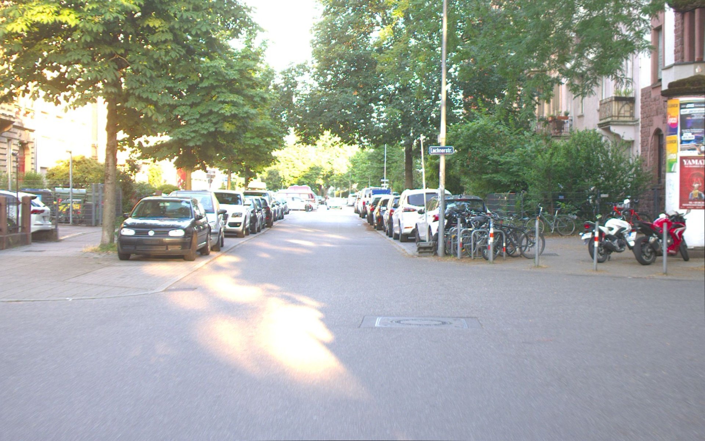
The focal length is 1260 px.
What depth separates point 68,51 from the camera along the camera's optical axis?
30.0m

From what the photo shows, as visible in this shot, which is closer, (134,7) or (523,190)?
(134,7)

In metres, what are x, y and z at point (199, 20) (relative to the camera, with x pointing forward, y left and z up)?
(29.74, 3.55, 4.60)

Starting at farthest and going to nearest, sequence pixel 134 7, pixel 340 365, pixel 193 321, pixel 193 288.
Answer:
pixel 134 7, pixel 193 288, pixel 193 321, pixel 340 365

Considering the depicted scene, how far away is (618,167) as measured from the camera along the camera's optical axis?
43614 millimetres

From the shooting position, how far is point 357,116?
57333 millimetres

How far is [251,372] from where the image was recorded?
1013cm

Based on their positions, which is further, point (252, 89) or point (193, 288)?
point (252, 89)

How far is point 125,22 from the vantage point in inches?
1146

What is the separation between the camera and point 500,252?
94.3 feet

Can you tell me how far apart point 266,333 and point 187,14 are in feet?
63.9

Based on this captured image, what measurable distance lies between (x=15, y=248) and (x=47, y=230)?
18.4 feet

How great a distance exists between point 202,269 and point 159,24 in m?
7.51

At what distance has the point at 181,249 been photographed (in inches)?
1097

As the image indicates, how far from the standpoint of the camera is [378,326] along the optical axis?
13346mm

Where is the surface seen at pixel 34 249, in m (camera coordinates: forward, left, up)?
(30.39, 7.63, -0.81)

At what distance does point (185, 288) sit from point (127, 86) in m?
11.6

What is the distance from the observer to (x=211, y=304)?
16.2m

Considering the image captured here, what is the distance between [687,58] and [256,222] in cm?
1604

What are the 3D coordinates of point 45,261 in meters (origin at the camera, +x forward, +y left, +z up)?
(26.55, 6.43, -0.95)

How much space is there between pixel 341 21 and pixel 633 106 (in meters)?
14.4

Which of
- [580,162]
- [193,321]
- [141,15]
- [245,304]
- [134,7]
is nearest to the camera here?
[193,321]

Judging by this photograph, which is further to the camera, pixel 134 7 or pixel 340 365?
pixel 134 7
